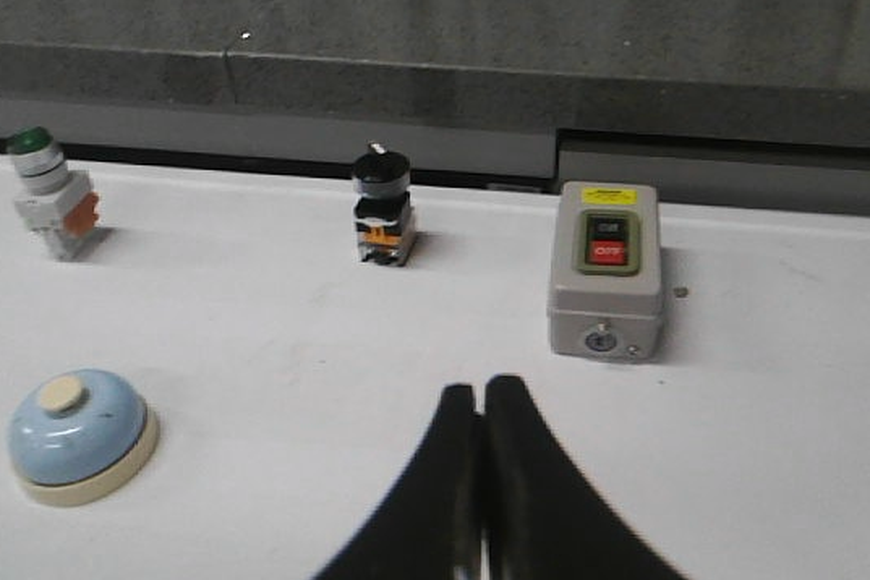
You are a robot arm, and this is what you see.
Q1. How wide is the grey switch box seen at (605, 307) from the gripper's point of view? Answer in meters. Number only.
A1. 0.056

